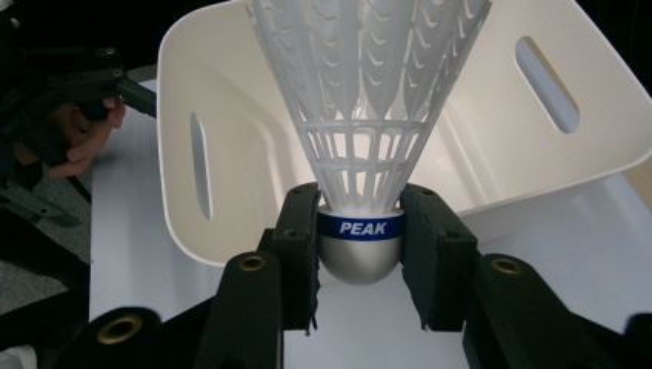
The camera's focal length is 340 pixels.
Is the white bin located at (492, 154) out past 76 cm from the camera? Yes or no?
Answer:
no
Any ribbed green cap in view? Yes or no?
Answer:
no
Work out how far the white plastic shuttlecock located at (362, 99) is from the camera's viewpoint.
Answer:
Looks like 7.0 cm.
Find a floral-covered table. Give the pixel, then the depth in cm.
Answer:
No floral-covered table in view, so I can't say.
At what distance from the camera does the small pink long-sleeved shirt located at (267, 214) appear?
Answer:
I don't see any small pink long-sleeved shirt in this image.
